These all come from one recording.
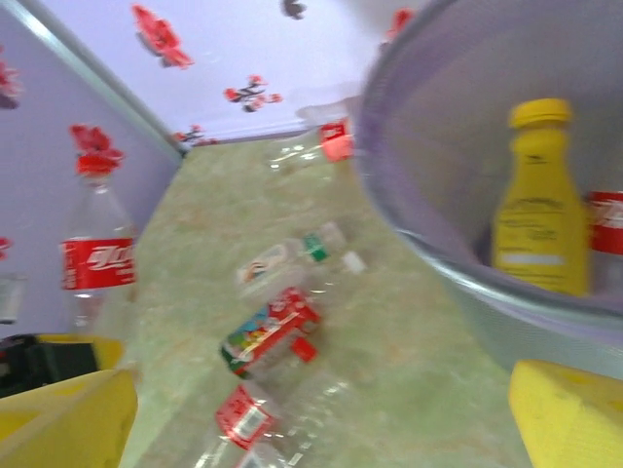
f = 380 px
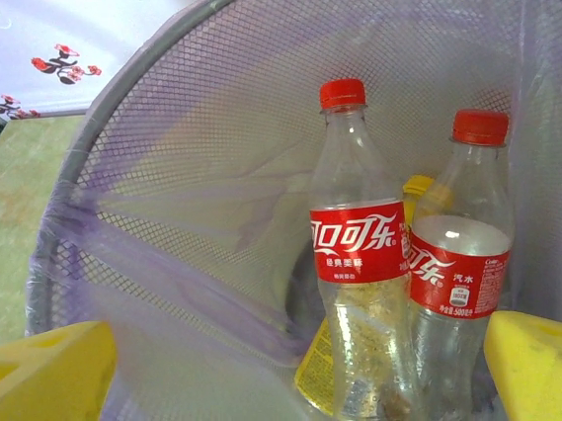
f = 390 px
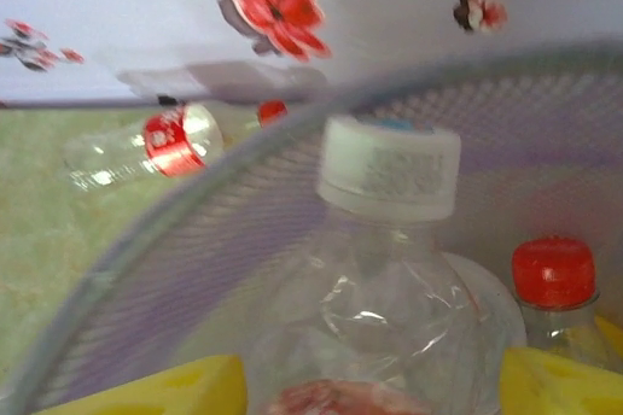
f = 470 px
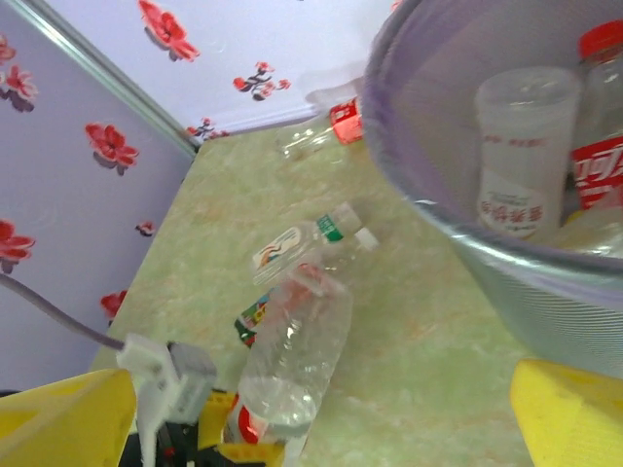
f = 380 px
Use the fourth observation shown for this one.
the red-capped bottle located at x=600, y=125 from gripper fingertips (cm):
28.1
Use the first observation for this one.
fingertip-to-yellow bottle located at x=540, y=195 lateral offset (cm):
17.3 to the right
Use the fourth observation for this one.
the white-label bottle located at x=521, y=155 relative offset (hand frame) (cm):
15.0 to the right / 0.9 up / 20.5 forward
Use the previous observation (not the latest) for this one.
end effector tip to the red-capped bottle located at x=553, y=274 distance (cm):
10.6
